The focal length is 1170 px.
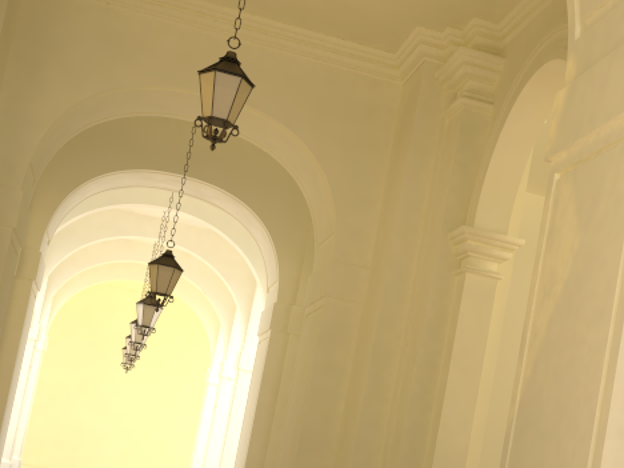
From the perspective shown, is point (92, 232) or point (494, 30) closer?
point (494, 30)

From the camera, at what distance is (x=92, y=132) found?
18273 mm

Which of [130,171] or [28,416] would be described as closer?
[130,171]

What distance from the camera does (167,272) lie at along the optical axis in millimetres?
16325

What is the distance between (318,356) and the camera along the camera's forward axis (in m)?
13.8

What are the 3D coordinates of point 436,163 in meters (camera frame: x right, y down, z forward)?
(1.40, -0.78, 13.16)

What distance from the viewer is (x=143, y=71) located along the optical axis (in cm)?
1395

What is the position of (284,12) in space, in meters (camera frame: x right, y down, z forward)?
(-0.29, -2.50, 13.81)

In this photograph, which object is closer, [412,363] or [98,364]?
[412,363]

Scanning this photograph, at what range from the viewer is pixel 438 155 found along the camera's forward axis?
43.3 ft

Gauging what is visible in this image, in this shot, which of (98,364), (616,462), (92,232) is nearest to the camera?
(616,462)

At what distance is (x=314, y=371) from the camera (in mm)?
13710

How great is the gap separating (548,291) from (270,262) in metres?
12.8

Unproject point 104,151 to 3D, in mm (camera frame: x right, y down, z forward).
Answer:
(-3108, -1213, 18260)

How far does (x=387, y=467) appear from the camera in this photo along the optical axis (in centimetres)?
1239

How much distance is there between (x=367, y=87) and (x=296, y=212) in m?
4.56

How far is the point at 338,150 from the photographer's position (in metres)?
14.2

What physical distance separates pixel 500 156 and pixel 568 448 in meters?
6.56

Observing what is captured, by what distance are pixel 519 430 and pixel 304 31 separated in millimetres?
8548

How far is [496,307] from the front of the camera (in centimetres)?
1239

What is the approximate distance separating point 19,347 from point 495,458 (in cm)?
759

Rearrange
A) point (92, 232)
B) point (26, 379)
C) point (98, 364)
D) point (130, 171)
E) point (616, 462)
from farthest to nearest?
point (98, 364) > point (26, 379) > point (92, 232) > point (130, 171) > point (616, 462)

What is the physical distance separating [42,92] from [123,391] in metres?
26.8
